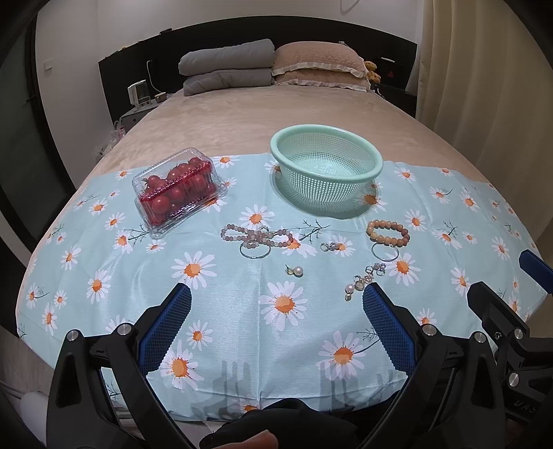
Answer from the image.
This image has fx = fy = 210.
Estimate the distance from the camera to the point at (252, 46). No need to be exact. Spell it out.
one hundred three centimetres
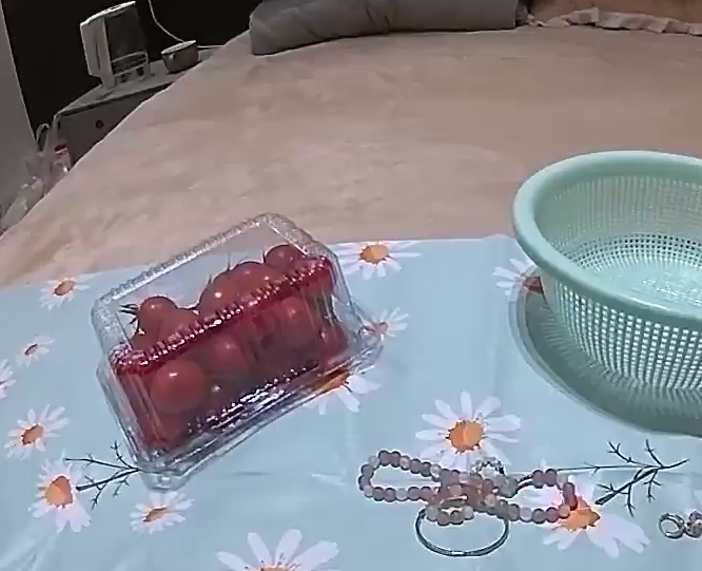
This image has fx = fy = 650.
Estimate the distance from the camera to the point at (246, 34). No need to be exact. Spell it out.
one hundred sixty-nine centimetres
